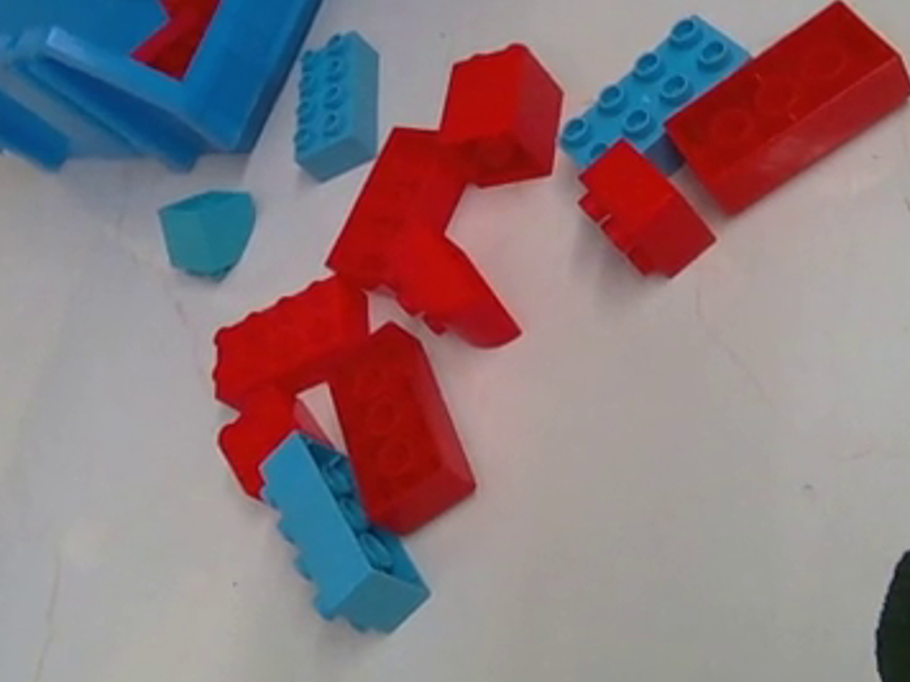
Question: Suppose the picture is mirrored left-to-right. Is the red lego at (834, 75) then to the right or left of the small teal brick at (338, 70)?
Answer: left

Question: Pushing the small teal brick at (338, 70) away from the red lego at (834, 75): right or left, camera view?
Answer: left

